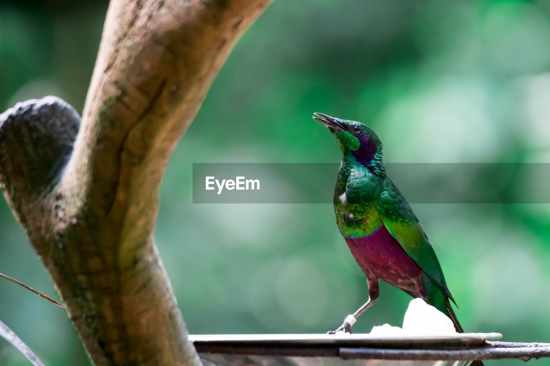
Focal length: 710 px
open gripper how much for the bird at <381, 224> (millimeters)?
59 millimetres.
Estimate the camera's range to the bird at <381, 224>. In millimeters, please.
570 millimetres.
How long is the bird at <381, 224> in reality (millimeters)?
230 millimetres.
The white food piece at <426, 320>: how long (millimeters)?
38 millimetres.
